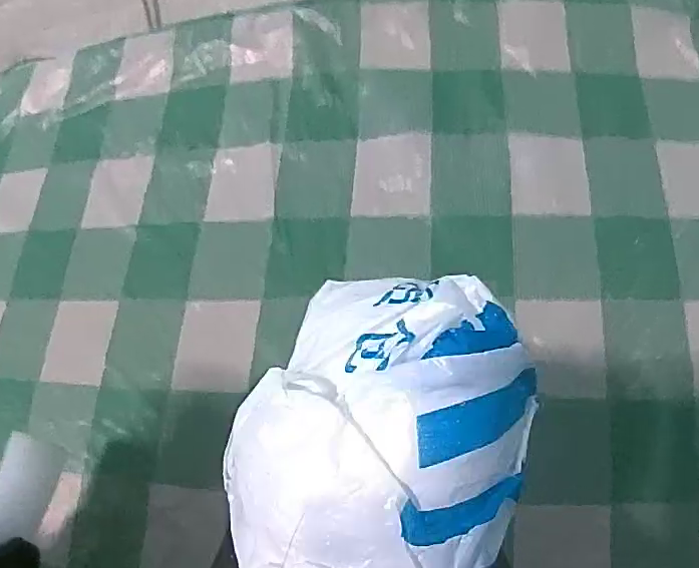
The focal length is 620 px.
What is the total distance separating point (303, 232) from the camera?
0.765 ft

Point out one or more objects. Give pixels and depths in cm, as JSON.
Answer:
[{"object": "strip", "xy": [15, 488], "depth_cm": 16.3}]

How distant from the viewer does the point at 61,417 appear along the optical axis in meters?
0.21

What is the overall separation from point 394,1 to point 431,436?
232 millimetres

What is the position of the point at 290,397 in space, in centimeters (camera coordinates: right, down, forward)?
(-0.9, 1.6, 8.8)

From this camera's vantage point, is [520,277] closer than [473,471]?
No

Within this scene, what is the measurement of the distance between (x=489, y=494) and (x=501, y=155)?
0.17 meters

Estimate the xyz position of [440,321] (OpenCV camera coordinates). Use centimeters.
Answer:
(1.3, 0.5, 9.1)

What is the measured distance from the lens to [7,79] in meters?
0.30

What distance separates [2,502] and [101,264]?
0.11m

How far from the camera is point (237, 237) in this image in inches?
9.35

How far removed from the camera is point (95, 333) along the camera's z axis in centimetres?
22.9

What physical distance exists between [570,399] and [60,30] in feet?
3.15

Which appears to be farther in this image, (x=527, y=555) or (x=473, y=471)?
(x=527, y=555)

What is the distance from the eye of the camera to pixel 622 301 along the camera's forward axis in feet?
0.65

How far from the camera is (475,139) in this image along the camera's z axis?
23.6 cm

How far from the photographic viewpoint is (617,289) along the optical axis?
0.656ft

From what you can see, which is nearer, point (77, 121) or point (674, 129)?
point (674, 129)
